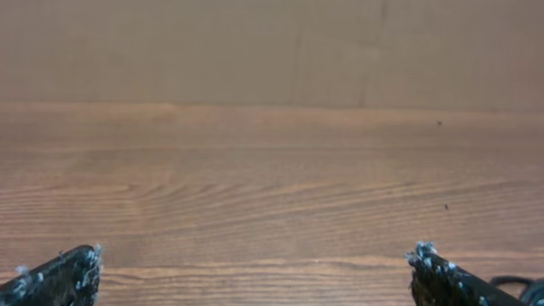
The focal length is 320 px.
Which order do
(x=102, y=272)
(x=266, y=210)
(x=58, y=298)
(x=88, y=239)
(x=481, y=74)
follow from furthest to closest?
(x=481, y=74), (x=266, y=210), (x=88, y=239), (x=102, y=272), (x=58, y=298)

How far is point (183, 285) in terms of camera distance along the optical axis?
0.275 m

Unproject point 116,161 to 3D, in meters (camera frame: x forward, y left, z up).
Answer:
(0.421, 0.207, -0.012)

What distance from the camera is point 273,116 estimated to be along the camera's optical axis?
58.9cm

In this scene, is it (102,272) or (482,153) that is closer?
(102,272)

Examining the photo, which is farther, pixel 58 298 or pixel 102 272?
pixel 102 272

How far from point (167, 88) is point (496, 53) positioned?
644 millimetres

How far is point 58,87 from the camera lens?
21.79 inches

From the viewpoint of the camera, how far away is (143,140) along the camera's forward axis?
47.6 cm

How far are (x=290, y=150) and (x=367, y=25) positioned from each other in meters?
0.285

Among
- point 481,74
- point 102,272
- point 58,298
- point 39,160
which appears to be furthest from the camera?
point 481,74

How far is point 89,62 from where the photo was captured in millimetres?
542

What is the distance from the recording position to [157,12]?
20.56 inches

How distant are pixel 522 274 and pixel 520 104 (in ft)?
1.792

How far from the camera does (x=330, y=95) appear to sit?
0.640 meters

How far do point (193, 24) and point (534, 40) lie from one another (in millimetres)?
660

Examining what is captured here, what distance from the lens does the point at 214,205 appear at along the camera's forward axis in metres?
0.365

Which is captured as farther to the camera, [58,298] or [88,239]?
[88,239]

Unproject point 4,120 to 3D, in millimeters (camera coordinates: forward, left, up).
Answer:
(494, 425, 52)

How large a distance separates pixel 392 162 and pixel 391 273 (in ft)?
0.688

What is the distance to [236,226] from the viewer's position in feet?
1.117

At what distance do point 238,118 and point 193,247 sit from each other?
0.299m

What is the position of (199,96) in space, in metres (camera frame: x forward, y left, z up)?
(0.600, 0.135, 0.106)
